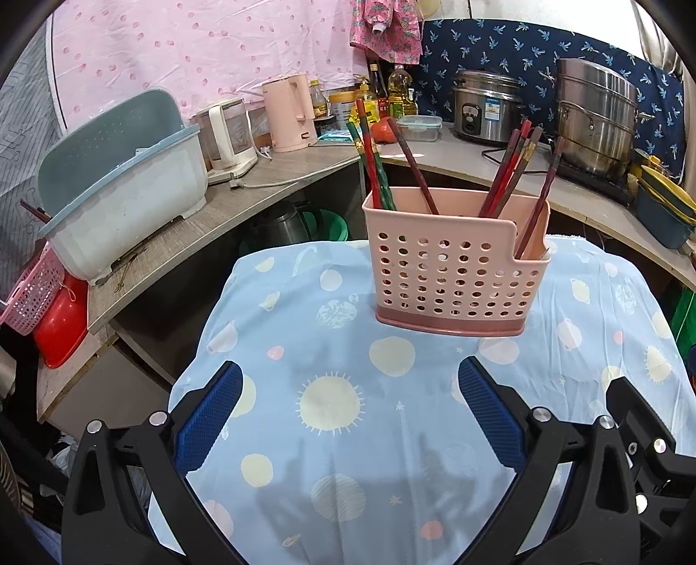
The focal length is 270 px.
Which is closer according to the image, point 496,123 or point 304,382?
point 304,382

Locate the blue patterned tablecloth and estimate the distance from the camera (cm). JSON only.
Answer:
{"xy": [348, 434], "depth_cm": 22.3}

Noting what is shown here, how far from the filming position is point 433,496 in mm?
166

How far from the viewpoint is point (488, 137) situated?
2.278 ft

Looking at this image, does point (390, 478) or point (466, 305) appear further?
point (466, 305)

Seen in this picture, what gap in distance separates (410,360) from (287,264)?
232 mm

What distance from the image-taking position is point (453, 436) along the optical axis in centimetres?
20.4

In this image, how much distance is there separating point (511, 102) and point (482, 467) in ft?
3.070

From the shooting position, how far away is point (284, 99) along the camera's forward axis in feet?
2.097

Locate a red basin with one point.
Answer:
[60,321]

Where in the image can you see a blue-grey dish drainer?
(122, 191)

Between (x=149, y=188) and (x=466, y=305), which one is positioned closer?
(x=466, y=305)

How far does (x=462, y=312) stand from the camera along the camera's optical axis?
26.8cm

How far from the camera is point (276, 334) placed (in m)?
0.314

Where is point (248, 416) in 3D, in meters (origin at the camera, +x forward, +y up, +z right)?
(0.242, -0.140, -0.105)

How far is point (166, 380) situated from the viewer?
504 millimetres

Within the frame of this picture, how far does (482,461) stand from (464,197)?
0.257m

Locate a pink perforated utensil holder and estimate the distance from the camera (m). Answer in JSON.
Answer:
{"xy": [457, 270], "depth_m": 0.236}

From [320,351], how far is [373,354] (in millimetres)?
59

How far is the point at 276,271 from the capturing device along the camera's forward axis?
0.390 meters

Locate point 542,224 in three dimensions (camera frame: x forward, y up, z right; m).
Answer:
(0.219, 0.060, 0.199)
